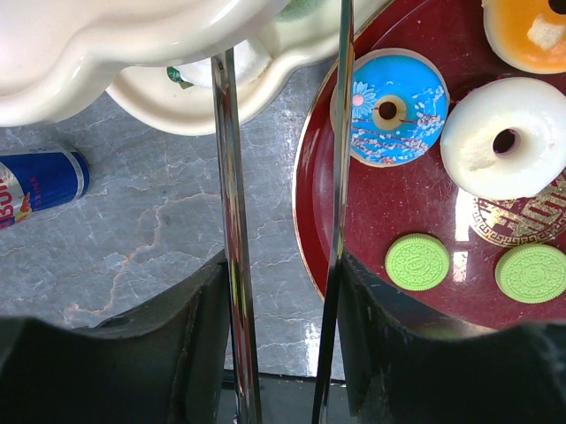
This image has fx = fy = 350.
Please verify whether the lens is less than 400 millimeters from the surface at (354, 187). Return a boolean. True
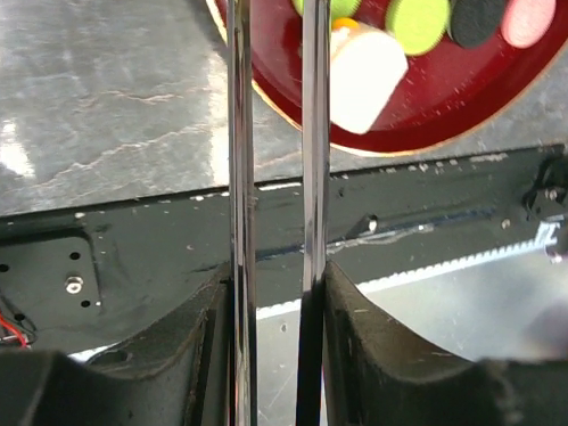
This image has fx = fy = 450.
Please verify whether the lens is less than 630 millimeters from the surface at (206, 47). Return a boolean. True
